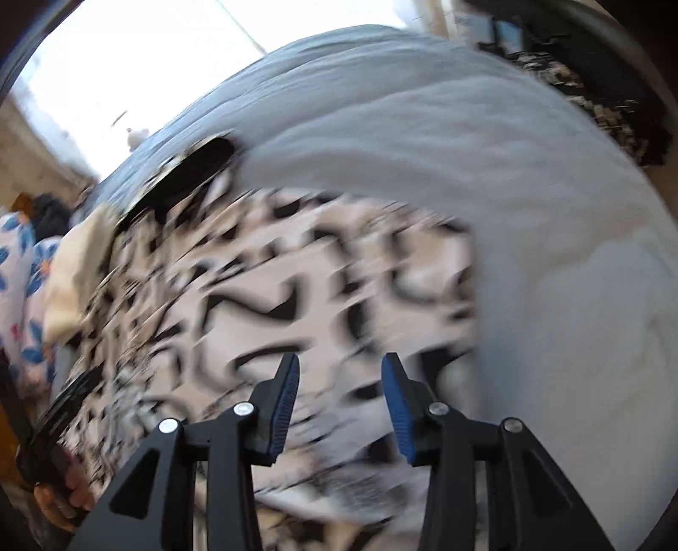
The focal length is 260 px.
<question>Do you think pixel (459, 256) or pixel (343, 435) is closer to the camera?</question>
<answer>Pixel (343, 435).</answer>
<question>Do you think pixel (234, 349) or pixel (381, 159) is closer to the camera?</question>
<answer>Pixel (234, 349).</answer>
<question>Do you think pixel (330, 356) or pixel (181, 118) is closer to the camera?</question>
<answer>Pixel (330, 356).</answer>
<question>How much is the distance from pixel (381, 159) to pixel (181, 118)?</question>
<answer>845 mm.</answer>
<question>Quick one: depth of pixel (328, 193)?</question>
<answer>247 mm.</answer>
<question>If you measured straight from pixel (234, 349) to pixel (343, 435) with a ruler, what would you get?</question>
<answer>111 mm.</answer>
